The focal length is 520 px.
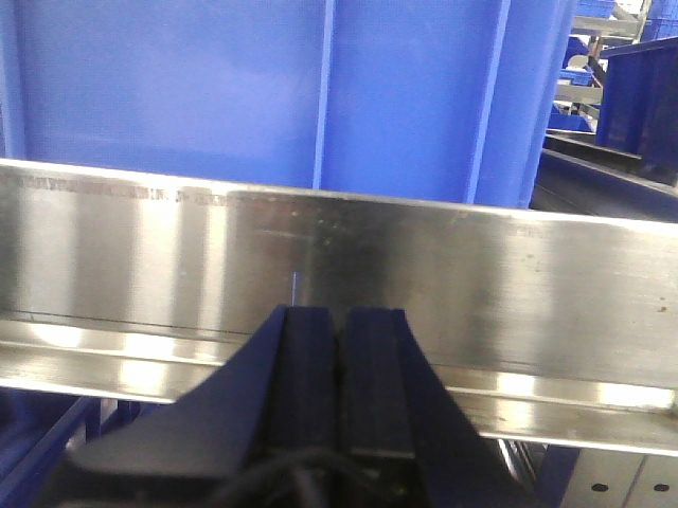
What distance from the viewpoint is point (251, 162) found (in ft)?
0.758

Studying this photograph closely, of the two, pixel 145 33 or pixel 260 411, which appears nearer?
pixel 260 411

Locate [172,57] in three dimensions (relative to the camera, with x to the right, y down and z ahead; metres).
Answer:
(-0.063, -0.071, 0.214)

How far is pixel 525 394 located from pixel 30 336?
20.8 centimetres

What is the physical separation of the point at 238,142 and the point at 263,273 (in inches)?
2.35

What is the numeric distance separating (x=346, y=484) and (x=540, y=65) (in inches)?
7.45

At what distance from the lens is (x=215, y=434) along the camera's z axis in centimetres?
6.7

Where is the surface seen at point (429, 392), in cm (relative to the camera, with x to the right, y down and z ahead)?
(1.7, 2.7, 8.6)

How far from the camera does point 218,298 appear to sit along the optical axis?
0.704 feet

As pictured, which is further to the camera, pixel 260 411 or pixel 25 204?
pixel 25 204

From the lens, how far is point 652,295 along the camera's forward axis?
204 mm

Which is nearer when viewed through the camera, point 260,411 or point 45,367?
point 260,411

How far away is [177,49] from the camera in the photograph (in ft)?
0.698

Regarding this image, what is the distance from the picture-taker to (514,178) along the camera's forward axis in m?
0.224

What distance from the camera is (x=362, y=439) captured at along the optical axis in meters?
0.071

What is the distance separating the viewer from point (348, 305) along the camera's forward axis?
0.683 feet

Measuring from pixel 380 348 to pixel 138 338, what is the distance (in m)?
0.155

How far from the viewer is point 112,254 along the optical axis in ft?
0.693

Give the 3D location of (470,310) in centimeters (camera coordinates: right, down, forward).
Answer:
(5.7, 3.2, 20.8)

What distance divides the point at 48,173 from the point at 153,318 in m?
0.071

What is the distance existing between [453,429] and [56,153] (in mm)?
220
